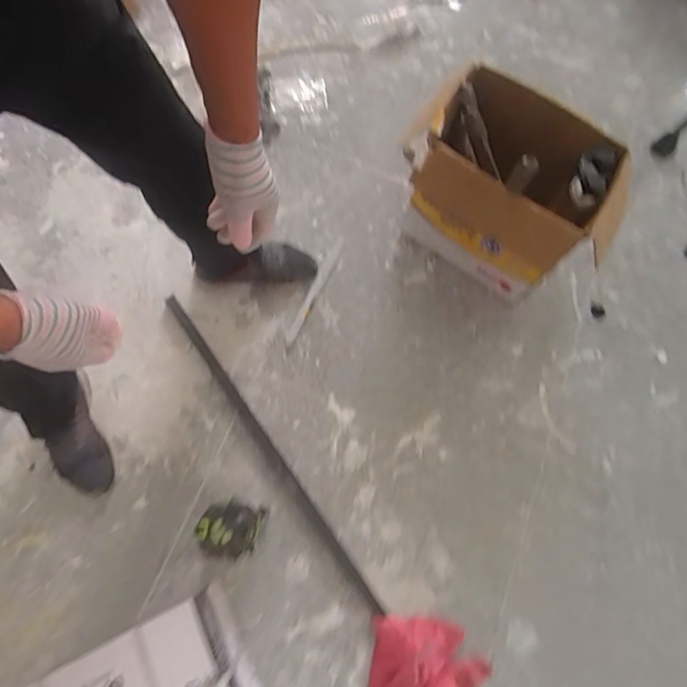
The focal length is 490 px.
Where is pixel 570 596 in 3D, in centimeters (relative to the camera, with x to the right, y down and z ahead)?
(46.2, 51.4, 100.1)

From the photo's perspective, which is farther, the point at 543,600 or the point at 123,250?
the point at 123,250

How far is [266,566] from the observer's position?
3.295 ft

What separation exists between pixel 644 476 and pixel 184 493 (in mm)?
997

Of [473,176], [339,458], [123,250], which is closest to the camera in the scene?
[473,176]

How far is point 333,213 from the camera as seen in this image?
4.098ft

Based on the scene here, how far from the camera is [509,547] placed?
1031 millimetres

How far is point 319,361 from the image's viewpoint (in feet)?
3.709

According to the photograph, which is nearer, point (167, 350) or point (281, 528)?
point (281, 528)

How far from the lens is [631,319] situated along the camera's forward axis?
1182mm

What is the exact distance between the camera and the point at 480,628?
97.9 cm

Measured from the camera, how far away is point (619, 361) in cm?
112.4

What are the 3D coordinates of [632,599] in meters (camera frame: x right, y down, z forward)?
(0.585, 0.517, 0.995)

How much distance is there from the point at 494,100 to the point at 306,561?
3.221 feet

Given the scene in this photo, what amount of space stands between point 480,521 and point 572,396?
34.9 centimetres

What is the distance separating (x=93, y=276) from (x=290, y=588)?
32.98 inches

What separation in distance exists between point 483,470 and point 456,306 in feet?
1.256

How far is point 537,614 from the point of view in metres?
0.998

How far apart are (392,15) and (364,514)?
1.317 metres

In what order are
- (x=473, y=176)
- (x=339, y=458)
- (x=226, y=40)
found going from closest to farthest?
(x=226, y=40) < (x=473, y=176) < (x=339, y=458)

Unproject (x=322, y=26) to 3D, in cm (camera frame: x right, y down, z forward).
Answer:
(-6.0, -92.5, 143.3)

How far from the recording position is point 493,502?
103.7 centimetres

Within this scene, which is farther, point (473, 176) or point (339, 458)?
point (339, 458)
